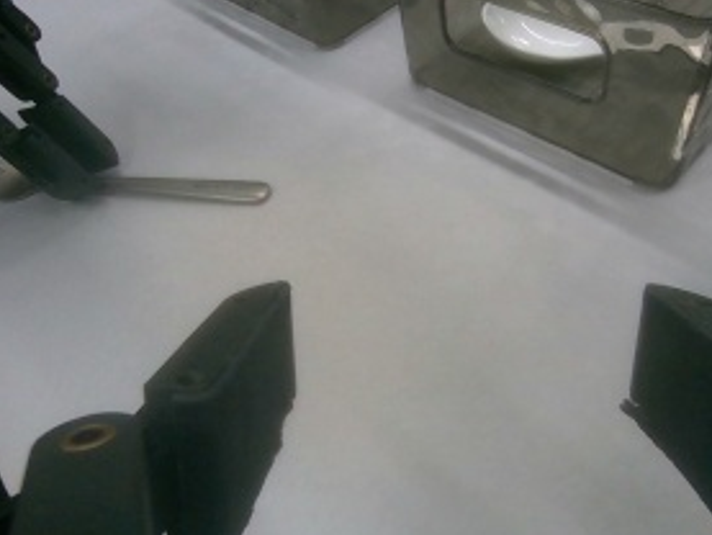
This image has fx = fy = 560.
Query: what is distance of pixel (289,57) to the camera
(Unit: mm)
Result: 341 mm from the camera.
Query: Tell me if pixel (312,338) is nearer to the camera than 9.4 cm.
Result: No
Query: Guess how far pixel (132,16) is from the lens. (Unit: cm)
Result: 40.7 cm.
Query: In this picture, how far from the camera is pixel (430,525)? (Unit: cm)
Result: I'd say 16.7 cm.
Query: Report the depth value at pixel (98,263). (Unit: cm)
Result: I'd estimate 26.6 cm.
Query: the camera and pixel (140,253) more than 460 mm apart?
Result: No
